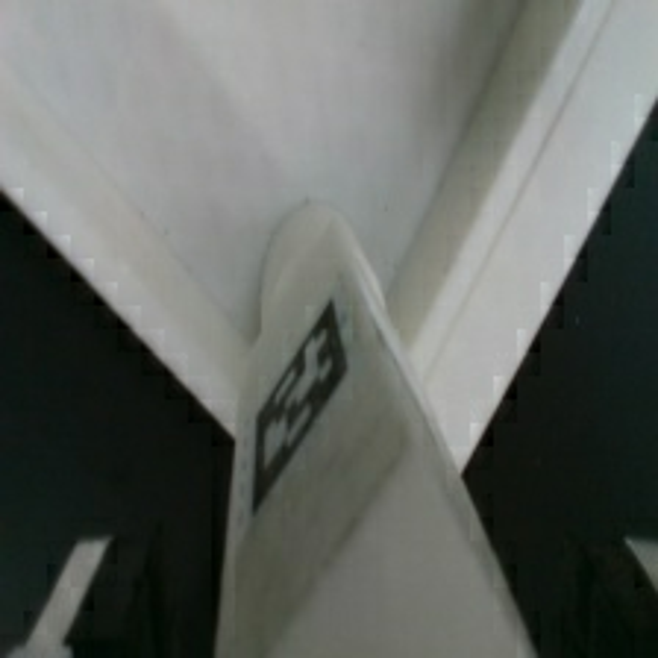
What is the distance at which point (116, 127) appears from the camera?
12.8 centimetres

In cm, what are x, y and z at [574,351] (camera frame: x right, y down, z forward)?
(8.8, 0.6, 17.1)

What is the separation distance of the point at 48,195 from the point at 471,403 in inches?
4.40

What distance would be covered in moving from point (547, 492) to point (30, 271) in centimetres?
18.2

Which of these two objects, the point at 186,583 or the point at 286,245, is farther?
the point at 186,583

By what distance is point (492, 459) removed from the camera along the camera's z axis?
0.174 metres

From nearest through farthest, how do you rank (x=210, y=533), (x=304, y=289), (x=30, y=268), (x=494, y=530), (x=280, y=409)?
1. (x=280, y=409)
2. (x=304, y=289)
3. (x=30, y=268)
4. (x=210, y=533)
5. (x=494, y=530)

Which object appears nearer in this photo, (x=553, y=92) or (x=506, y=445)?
(x=553, y=92)

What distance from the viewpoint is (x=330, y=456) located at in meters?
0.063

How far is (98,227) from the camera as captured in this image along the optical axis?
0.111 meters

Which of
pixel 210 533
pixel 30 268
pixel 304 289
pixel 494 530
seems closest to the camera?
pixel 304 289

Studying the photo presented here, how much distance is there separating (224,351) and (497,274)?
0.076 metres

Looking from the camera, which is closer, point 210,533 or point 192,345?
point 192,345

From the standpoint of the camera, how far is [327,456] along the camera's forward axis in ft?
0.209

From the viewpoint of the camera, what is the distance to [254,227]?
5.49 inches

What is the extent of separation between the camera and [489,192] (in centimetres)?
12.3

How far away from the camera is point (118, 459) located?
0.148m

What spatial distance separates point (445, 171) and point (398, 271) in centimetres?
2.3

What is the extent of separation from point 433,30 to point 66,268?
0.373ft

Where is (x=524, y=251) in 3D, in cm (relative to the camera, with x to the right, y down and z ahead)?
(5.2, -1.1, 12.8)

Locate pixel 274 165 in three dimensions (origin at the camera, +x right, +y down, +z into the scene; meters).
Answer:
(-0.017, -0.026, 0.137)

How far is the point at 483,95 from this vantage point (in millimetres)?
143
